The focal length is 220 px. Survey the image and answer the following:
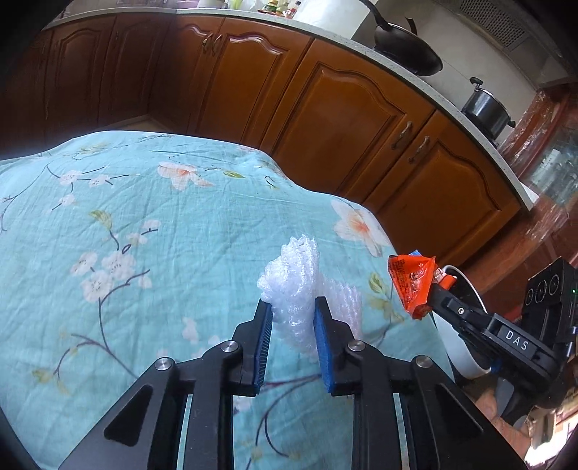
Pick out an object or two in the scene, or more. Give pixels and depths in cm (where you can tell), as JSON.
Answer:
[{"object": "floral turquoise tablecloth", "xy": [144, 216], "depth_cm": 16.0}, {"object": "dark pot", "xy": [484, 108]}, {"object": "black wok", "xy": [408, 47]}]

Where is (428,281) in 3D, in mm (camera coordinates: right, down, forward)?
(114, 28, 161)

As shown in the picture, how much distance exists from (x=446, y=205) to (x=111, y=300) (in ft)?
2.70

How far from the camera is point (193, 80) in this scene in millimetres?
743

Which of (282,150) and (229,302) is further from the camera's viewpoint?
(282,150)

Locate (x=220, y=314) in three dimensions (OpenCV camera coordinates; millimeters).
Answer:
(-50, 46, 144)

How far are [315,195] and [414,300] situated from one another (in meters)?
0.19

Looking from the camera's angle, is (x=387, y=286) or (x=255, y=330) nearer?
(x=255, y=330)

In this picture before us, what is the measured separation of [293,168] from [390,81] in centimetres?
48.0

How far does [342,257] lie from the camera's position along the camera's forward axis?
0.780 ft

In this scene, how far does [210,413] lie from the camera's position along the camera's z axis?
0.151 ft

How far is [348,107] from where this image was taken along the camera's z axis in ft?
1.94

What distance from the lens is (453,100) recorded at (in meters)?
0.73

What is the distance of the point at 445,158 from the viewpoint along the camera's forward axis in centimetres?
52.8

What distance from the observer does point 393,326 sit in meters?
0.20

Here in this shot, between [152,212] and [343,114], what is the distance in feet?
2.17

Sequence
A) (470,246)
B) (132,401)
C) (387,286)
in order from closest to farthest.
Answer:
(132,401) < (387,286) < (470,246)

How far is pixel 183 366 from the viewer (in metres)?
0.07
